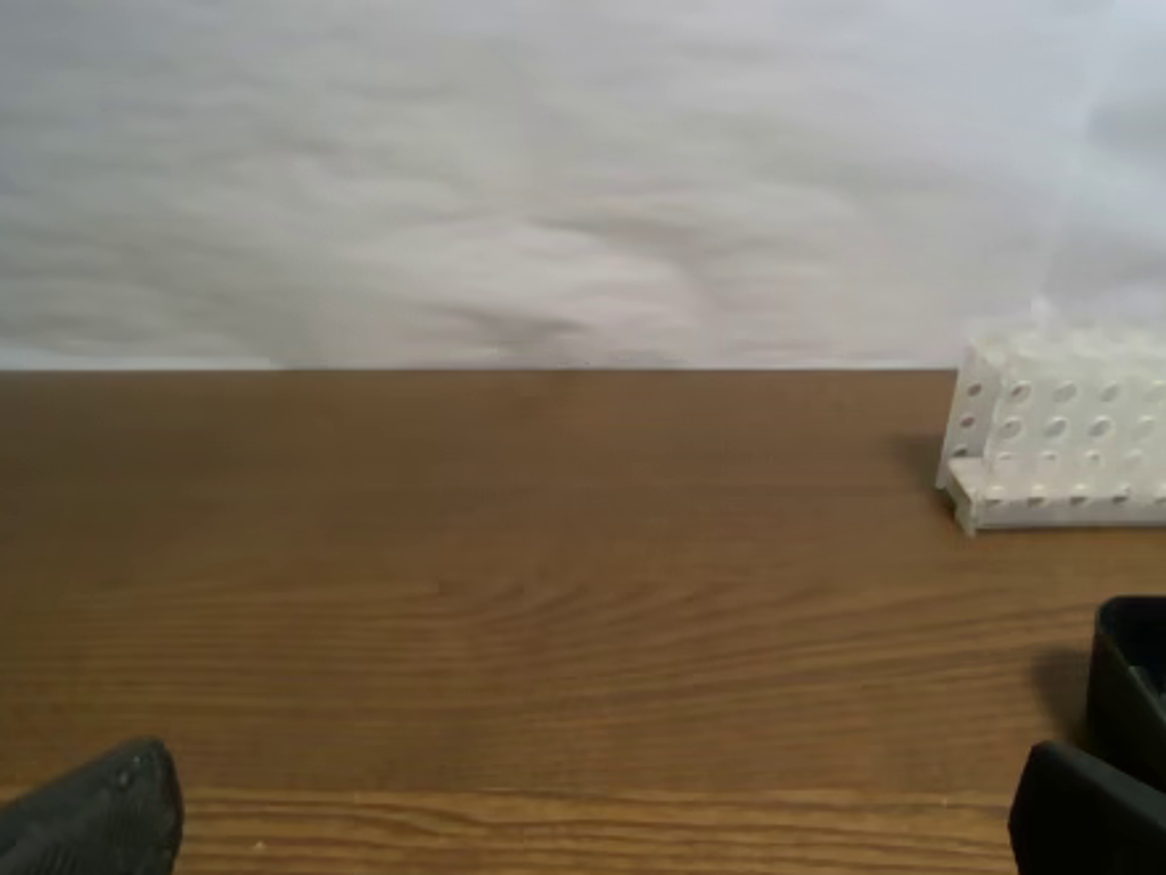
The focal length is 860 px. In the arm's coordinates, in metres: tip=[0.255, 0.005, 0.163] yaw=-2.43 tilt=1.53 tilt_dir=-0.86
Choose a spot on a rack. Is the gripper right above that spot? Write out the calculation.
Rack: pixel (1148, 429)
Spot straight below the gripper: below the picture
Error right in the picture: about 0.258 m
Error up in the picture: about 0.336 m
Picture right, in the arm's axes = (cos(yaw), sin(yaw)) = (cos(-2.43), sin(-2.43)) = (-0.757, -0.653)
Picture up, in the arm's axes = (-sin(yaw), cos(yaw)) = (0.653, -0.757)
Move = error right * picture right + error up * picture up = 0.258 * (-0.757, -0.653) + 0.336 * (0.653, -0.757) = (0.024, -0.423) m
New position = tip + move = (0.255, 0.005) + (0.024, -0.423) = (0.279, -0.418) m
Length of the move = sqrt(0.024^2 + (-0.423)^2) = 0.424 m
Lined up (within 0.02 m)? 0.424 >= 0.02, so no
